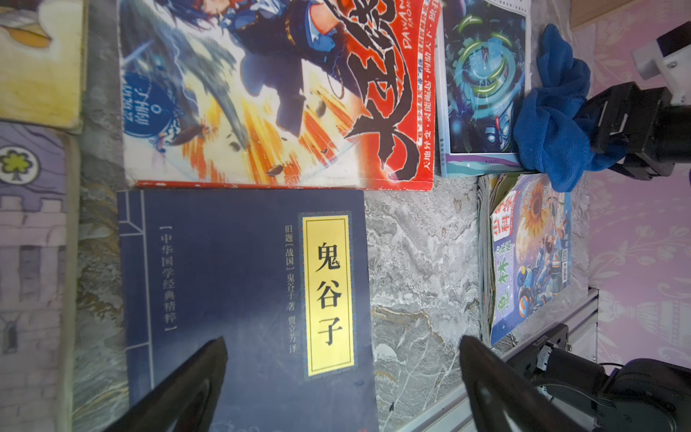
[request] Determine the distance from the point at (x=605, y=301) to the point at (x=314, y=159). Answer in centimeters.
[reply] About 73.9 centimeters.
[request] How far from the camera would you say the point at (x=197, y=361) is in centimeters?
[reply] About 8.0 centimeters.
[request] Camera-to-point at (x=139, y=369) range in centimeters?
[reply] About 11.6 centimeters.
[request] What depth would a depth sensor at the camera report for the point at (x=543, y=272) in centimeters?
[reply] About 36.1 centimeters.
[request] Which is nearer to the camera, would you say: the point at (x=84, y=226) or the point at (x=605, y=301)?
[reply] The point at (x=84, y=226).
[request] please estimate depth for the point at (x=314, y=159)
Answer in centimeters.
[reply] About 15.3 centimeters.
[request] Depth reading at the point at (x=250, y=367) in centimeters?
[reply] About 13.8 centimeters.
